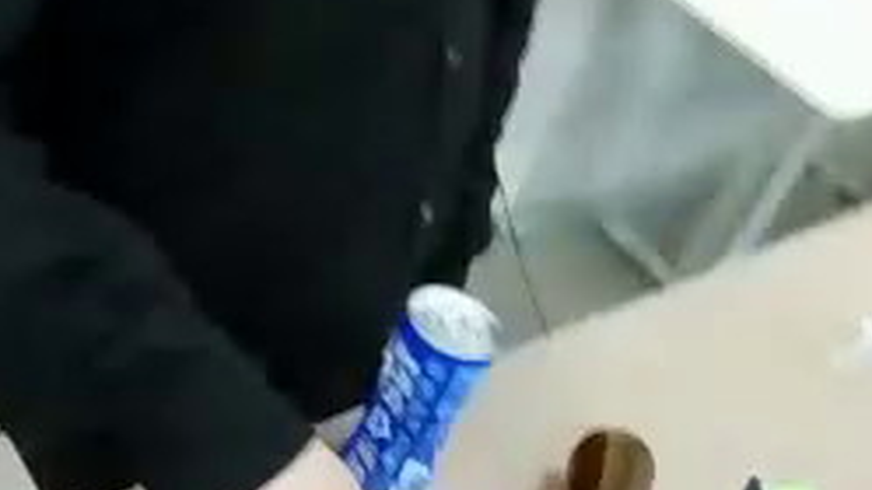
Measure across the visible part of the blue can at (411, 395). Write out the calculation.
Real size ≈ 4.8 cm
Endpoints: (375, 379), (458, 417)
Apparent size = sqrt((458 - 375)^2 + (417 - 379)^2) = 91 px
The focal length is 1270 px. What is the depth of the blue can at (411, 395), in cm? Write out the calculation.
Depth = focal length * real size / apparent size = 1270 * 4.8 / 91 = 67.0 cm
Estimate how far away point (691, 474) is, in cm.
80.6
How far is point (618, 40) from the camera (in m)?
2.430
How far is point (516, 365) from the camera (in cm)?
84.0
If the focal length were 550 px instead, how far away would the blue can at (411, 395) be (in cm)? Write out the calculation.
Depth = focal length * real size / apparent size = 550 * 4.8 / 91 = 29.0 cm
